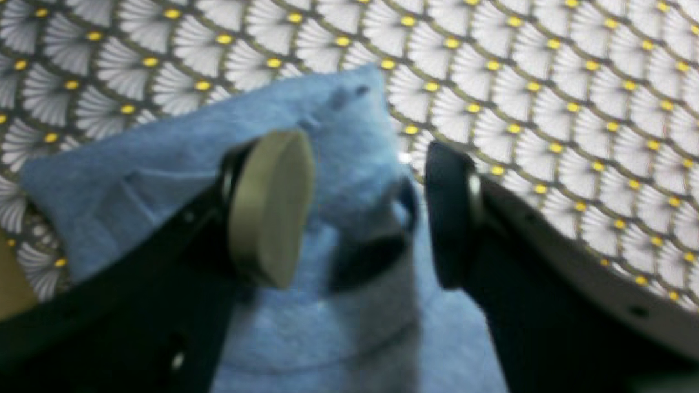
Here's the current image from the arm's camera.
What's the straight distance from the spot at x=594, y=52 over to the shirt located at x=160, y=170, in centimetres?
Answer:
Approx. 24 centimetres
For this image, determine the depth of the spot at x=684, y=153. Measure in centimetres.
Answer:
Approx. 20 centimetres
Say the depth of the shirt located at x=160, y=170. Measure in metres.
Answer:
Approx. 0.16 metres
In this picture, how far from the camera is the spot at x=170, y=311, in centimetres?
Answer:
Approx. 7 centimetres
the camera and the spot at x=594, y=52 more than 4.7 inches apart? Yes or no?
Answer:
Yes
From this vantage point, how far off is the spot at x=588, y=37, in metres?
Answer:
Approx. 0.20 metres
